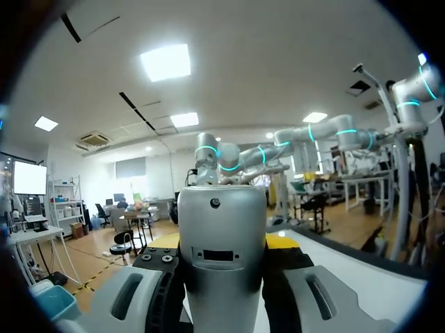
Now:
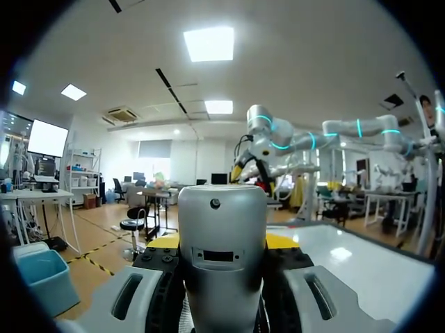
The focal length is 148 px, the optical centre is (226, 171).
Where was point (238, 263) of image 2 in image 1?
on the gripper
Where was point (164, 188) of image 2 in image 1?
[143, 209]
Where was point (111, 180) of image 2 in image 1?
[94, 205]
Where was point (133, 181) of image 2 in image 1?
[114, 203]
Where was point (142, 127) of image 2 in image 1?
[115, 149]
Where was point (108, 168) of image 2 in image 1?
[88, 194]
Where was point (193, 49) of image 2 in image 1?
[152, 70]
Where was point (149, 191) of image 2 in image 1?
[130, 214]
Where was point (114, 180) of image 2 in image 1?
[96, 205]
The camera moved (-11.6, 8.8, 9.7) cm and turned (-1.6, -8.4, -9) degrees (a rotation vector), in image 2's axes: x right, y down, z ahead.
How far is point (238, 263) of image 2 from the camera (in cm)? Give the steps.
Match in image 1: it moves with the camera, so can't triangulate
Depth by eye ≈ 6.7 cm
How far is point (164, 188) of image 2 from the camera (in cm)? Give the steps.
Match in image 1: (143, 209)
Lens distortion: too large to triangulate
Depth by eye ≈ 205.3 cm
